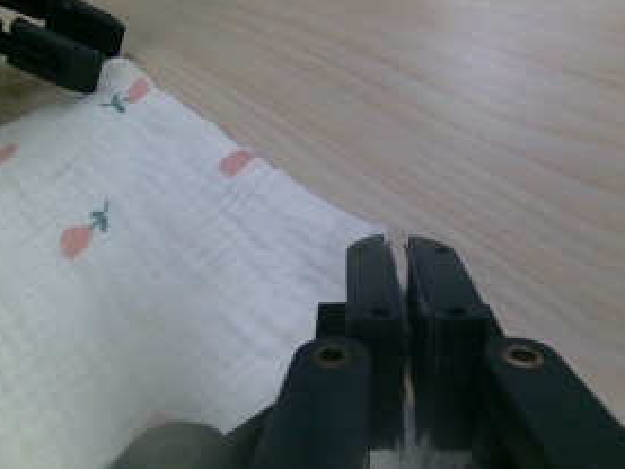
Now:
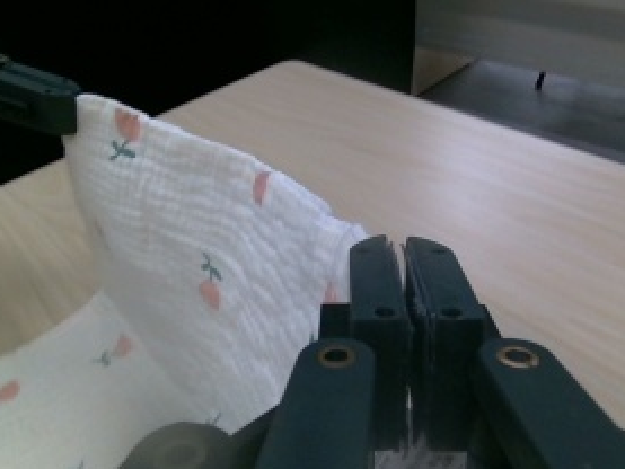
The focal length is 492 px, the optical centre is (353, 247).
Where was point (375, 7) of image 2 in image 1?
out of view
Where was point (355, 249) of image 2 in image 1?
on the gripper
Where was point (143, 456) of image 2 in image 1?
on the gripper
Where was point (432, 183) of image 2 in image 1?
out of view
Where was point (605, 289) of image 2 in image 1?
out of view
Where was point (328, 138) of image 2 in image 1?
out of view
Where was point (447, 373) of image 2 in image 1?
on the gripper
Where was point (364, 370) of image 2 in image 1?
on the gripper
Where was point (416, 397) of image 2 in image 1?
on the gripper
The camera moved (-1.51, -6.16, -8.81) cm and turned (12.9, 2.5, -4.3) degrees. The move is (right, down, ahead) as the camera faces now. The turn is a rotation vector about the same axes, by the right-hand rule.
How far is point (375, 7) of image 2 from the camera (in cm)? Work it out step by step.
Same point in image 1: out of view, so can't triangulate
Depth by eye ≈ 118.5 cm
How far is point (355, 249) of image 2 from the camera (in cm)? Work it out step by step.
Same point in image 1: it moves with the camera, so can't triangulate
Depth by eye ≈ 10.0 cm
